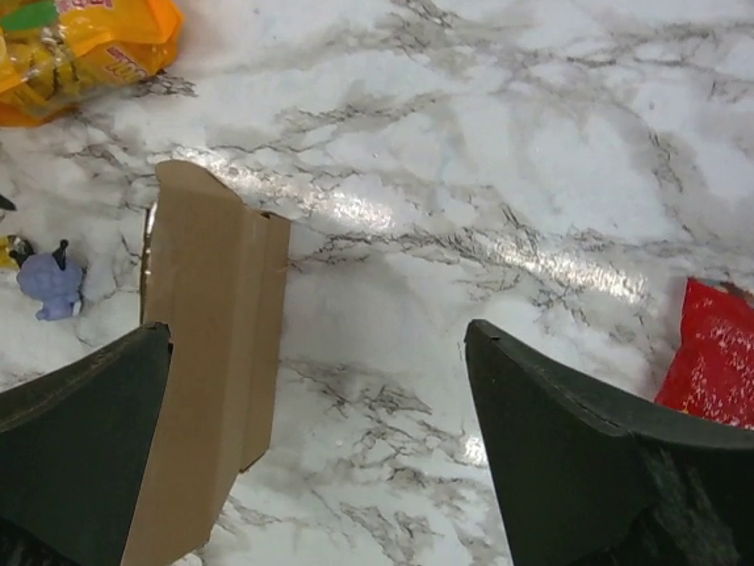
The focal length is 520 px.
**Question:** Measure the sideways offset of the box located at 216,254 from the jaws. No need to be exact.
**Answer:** Left 5 cm.

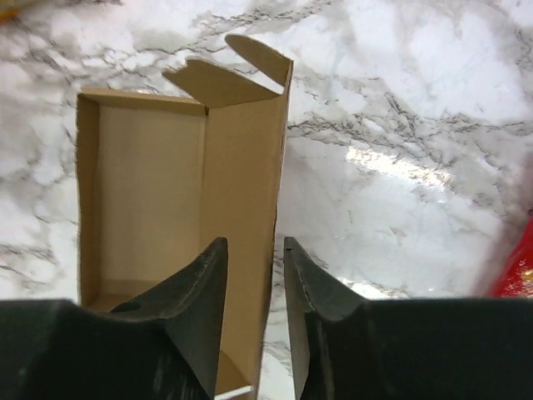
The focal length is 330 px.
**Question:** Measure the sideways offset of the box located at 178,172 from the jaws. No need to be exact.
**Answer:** Left 7 cm.

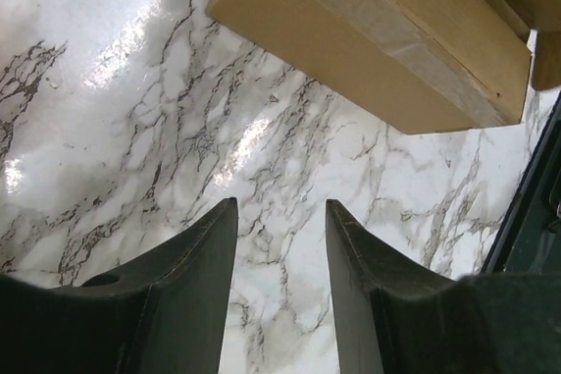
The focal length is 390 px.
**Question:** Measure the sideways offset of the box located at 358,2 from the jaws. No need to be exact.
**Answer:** Right 3 cm.

